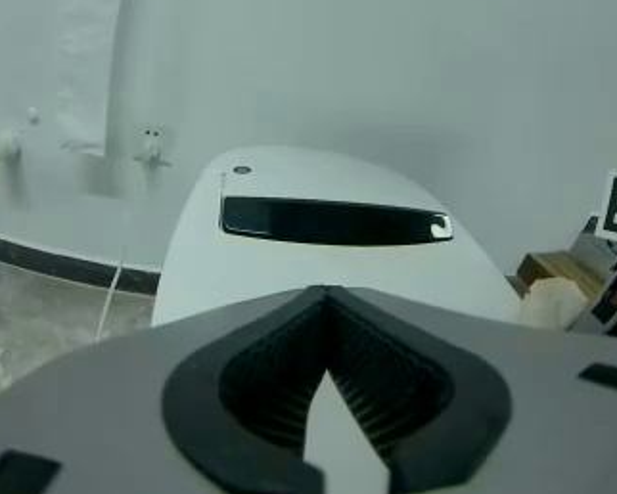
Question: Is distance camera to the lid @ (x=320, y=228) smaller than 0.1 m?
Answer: No.

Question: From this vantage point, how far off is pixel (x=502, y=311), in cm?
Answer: 29.6

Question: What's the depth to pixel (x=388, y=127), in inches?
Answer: 21.6

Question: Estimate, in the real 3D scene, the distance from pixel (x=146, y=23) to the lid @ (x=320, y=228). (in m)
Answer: 0.460

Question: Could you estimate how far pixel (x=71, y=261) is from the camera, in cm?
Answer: 65.6

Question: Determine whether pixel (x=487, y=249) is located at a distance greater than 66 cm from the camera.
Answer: Yes.

